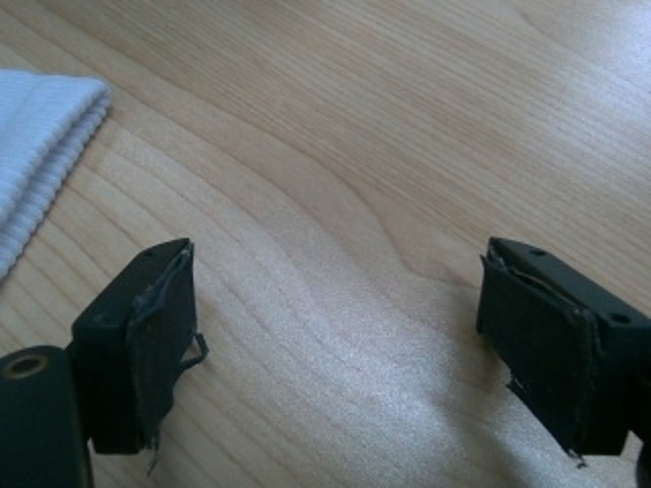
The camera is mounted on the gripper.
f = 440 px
**Question:** What's the range from the camera to the point at <389, 51>, in centimetres? No need to be exact. Reply in plain English.
**Answer:** That's 15 cm.

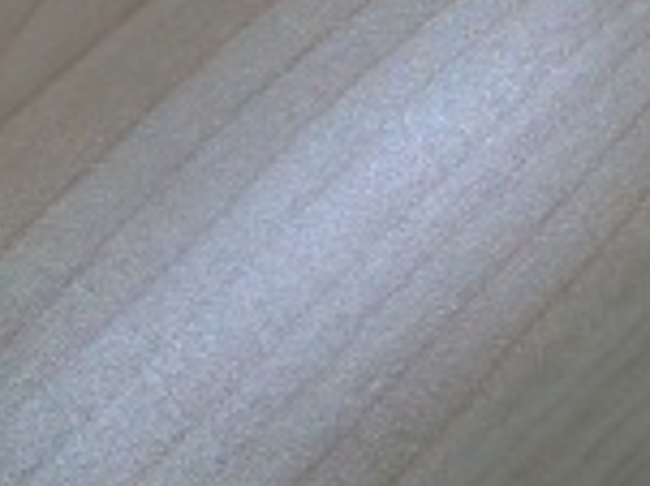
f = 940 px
**Question:** What's the range from the camera to the point at <505, 191>, in centimetres? No need to be exact. Reply in plain English.
**Answer:** That's 11 cm.

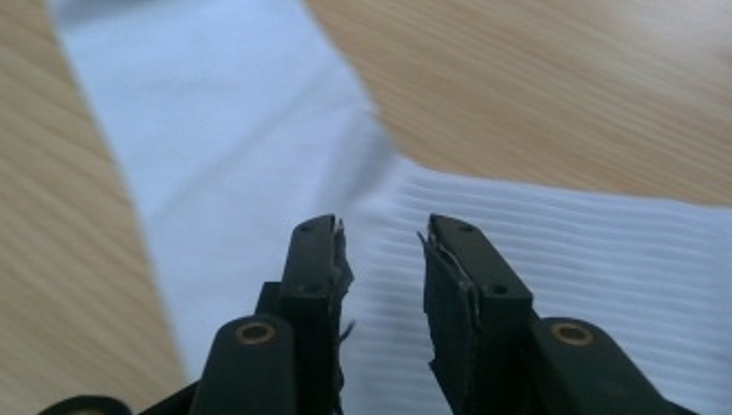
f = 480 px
**Question:** What's the range from the camera to the point at <160, 174>, in centimetres? No need to be exact. Reply in plain English.
**Answer:** That's 15 cm.

